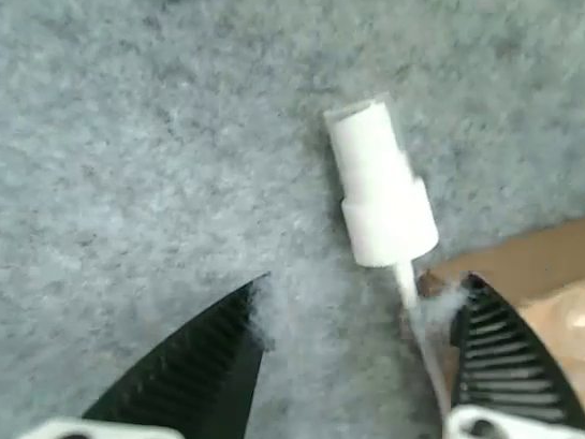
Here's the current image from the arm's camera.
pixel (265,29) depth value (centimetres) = 12.1
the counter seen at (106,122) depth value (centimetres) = 11.8
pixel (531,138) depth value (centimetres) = 14.8
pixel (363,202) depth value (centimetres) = 12.5
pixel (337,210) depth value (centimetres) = 13.8
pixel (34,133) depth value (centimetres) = 11.5
